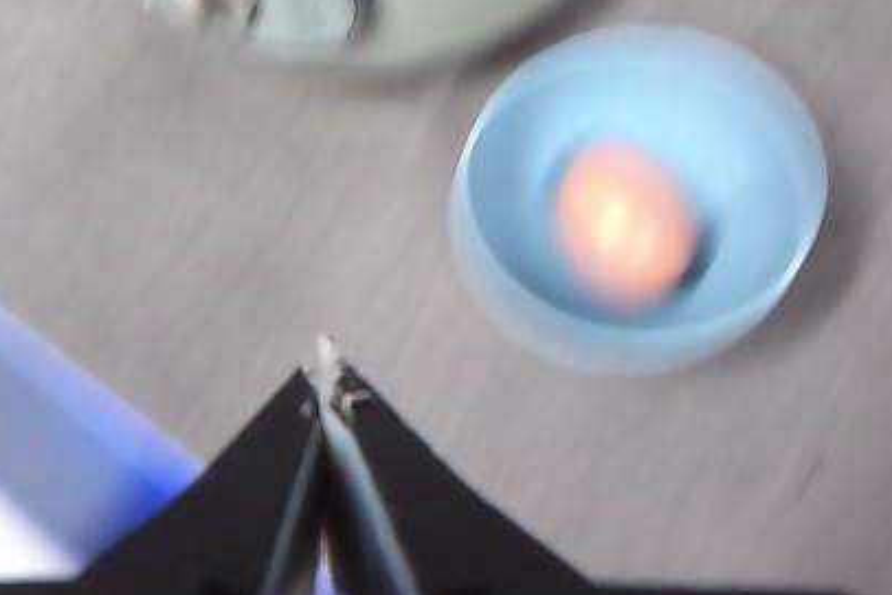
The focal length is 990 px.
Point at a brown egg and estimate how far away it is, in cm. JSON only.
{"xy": [625, 218], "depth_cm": 36.2}
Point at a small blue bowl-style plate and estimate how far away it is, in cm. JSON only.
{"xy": [684, 93], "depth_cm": 37.5}
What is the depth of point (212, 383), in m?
0.403
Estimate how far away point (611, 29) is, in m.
0.442
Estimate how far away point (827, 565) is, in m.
0.327
